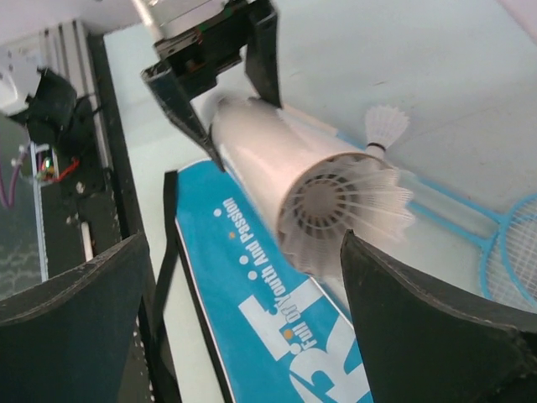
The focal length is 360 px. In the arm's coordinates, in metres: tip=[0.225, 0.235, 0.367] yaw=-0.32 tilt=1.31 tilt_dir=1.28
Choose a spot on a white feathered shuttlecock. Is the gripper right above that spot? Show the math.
White feathered shuttlecock: pixel (346, 196)
Spot straight below the gripper: (271, 324)
Offset right in the picture ≈ 0.052 m
Offset up in the picture ≈ 0.035 m
Picture right, in the arm's axes = (cos(yaw), sin(yaw)) = (cos(-0.32), sin(-0.32)) = (0.949, -0.315)
Picture up, in the arm's axes = (-sin(yaw), cos(yaw)) = (0.315, 0.949)
Move = offset right × picture right + offset up × picture up = 0.052 × (0.949, -0.315) + 0.035 × (0.315, 0.949) = (0.060, 0.017) m
Target = tip + move = (0.225, 0.235) + (0.060, 0.017) = (0.285, 0.252) m
Distance to move = √(0.060² + 0.017²) = 0.062 m
Lined up (within 0.02 m)? 0.062 ≥ 0.02, so no
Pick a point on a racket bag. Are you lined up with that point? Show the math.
Racket bag: pixel (277, 329)
Spot straight below the gripper: (271, 324)
Offset right in the picture ≈ 0.007 m
Offset up in the picture ≈ -0.006 m
Picture right, in the arm's axes = (cos(yaw), sin(yaw)) = (cos(-0.32), sin(-0.32)) = (0.949, -0.315)
Picture up, in the arm's axes = (-sin(yaw), cos(yaw)) = (0.315, 0.949)
Move = offset right × picture right + offset up × picture up = 0.007 × (0.949, -0.315) + (-0.006) × (0.315, 0.949) = (0.005, -0.008) m
Target = tip + move = (0.225, 0.235) + (0.005, -0.008) = (0.230, 0.227) m
Distance to move = √(0.005² + (-0.008)²) = 0.009 m
Lined up (within 0.02 m)? 0.009 < 0.02, so yes
